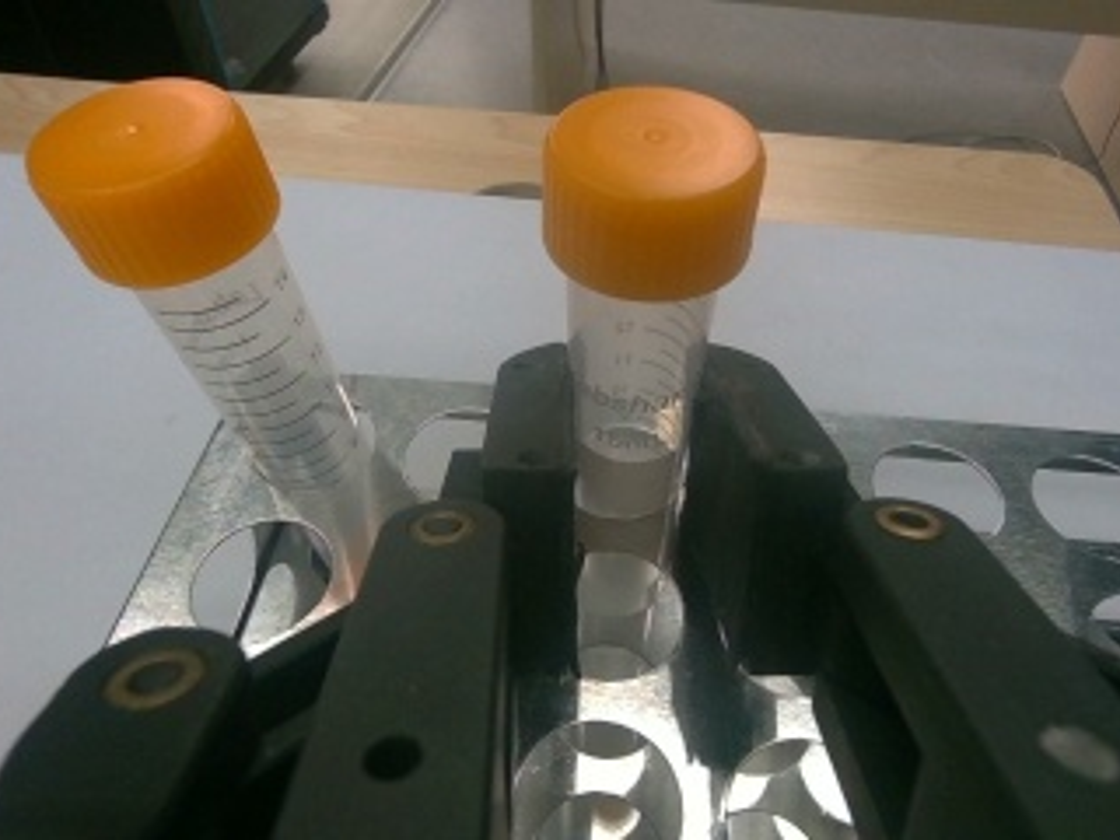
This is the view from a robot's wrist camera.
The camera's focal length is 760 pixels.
Operator: Do you know how wide the orange screw cap at pixel <148, 166> is? Use a full sentence.
Robot: The estimated width of the orange screw cap at pixel <148, 166> is 19 mm.
Operator: How far is the orange screw cap at pixel <148, 166> from me, looking through this camera? Use a full sentence.
Robot: The camera is separated from the orange screw cap at pixel <148, 166> by 69 mm.
